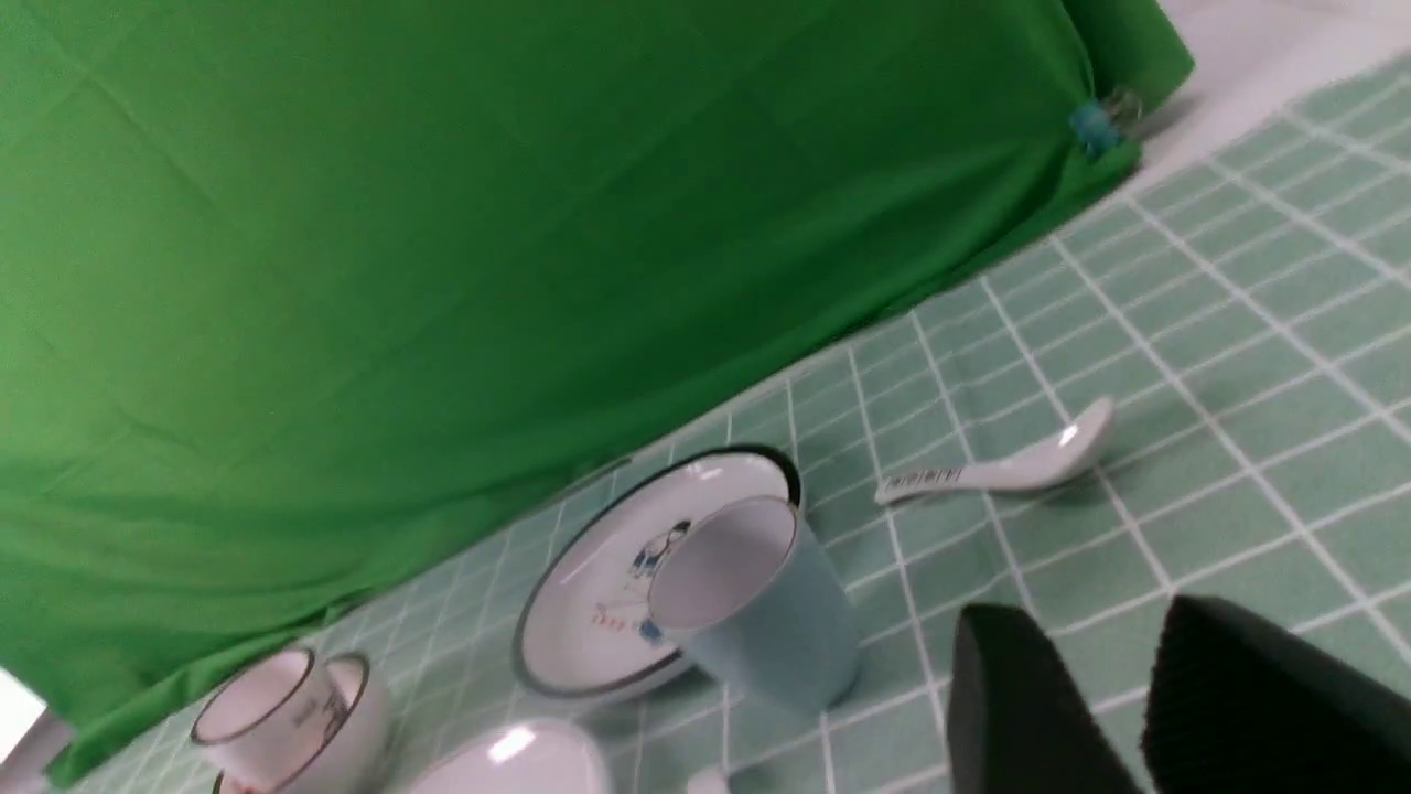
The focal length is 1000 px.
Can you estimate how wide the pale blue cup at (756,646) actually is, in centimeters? ~8.9 centimeters.
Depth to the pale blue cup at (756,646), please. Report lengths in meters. ~0.386 meters.
